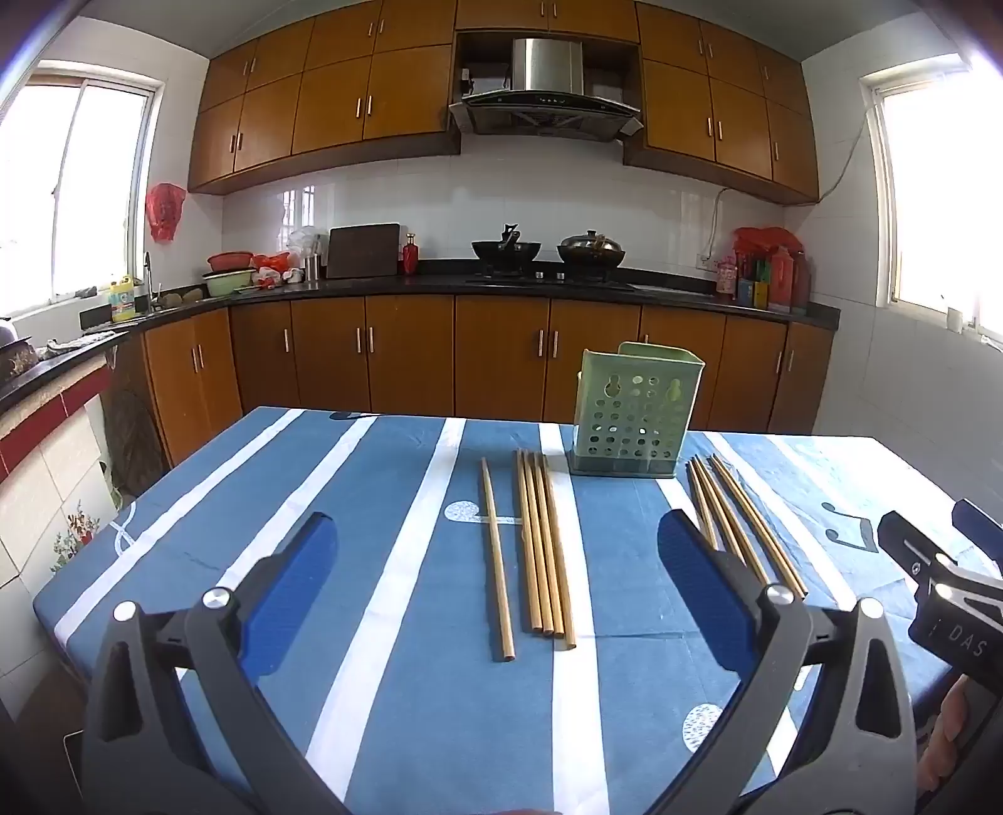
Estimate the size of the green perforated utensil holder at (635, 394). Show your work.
Actual span ≈ 15.4 cm
Opposite edges: (630, 475), (644, 343)
Apparent span = √((644 - 630)² + (475 - 343)²) = 133 px
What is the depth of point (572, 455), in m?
0.455
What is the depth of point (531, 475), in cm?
42.2
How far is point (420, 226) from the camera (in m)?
1.893
